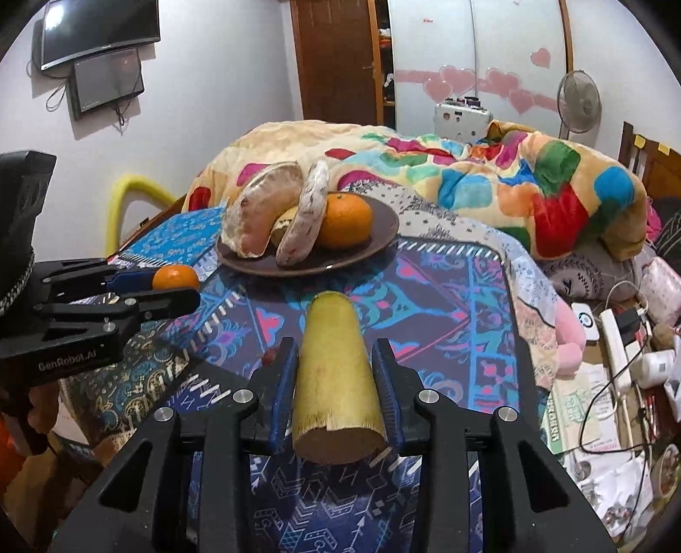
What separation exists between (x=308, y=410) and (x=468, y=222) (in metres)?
0.292

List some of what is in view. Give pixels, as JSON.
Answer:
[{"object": "power strip", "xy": [616, 341]}]

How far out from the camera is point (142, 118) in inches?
35.72

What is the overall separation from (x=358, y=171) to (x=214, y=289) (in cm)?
35.7

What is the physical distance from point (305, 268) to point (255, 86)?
227.9 centimetres

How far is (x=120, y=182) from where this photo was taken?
90.5 centimetres

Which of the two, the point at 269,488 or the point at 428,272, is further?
the point at 428,272

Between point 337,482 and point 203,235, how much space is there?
32.8cm

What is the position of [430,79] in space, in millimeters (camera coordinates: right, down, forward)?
(651, -1409, 1447)

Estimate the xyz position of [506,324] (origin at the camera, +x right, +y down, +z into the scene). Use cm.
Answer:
(12.4, 3.5, 16.9)

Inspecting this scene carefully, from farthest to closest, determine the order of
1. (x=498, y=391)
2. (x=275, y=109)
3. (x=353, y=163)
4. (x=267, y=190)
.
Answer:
(x=275, y=109) > (x=353, y=163) > (x=267, y=190) > (x=498, y=391)

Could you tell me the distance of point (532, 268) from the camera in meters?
0.382

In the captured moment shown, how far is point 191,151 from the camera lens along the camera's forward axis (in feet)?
4.349

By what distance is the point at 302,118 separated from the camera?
2.459 meters

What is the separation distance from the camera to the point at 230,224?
226mm

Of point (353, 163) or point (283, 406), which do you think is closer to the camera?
point (283, 406)

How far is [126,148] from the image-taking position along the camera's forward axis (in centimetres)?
88.2

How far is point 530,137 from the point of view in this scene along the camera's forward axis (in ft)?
1.702
